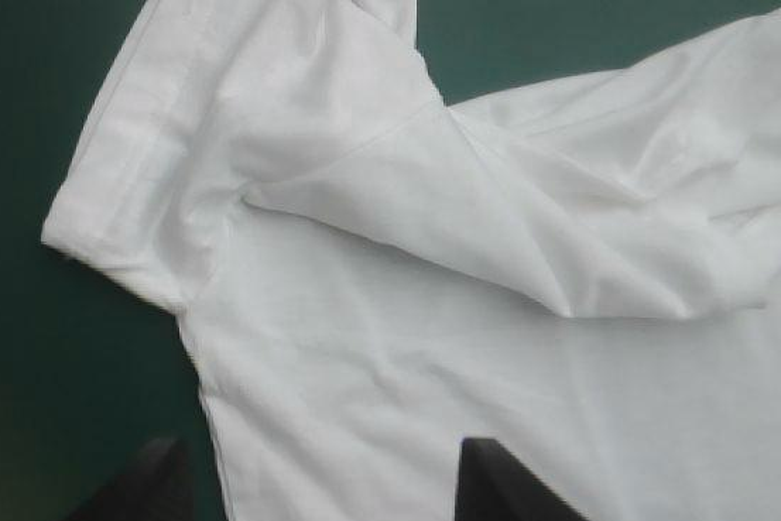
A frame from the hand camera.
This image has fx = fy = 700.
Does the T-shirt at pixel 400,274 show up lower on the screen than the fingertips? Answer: no
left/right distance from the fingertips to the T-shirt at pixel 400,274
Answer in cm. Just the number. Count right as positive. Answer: 3.4
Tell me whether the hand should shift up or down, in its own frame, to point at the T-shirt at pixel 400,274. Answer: down
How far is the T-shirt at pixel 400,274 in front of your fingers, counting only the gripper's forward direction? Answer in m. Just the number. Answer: 0.187
